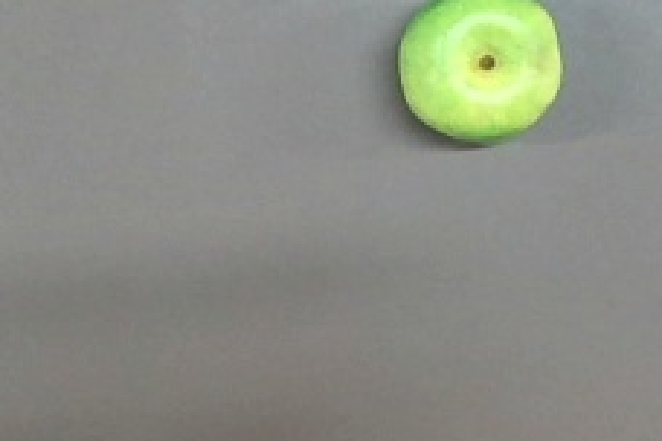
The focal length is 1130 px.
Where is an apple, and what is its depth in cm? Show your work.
Pixel: (483, 53)
Edges: (399, 63), (558, 63)
Span in pixels = 558 - 399 = 159 px
Physical span ≈ 7.8 cm
Distance from the camera = focal length * physical span / span in pixels = 1130 * 7.8 / 159 = 55.4 cm
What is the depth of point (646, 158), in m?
0.611
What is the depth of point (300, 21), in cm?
59.9
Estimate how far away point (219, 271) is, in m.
0.627
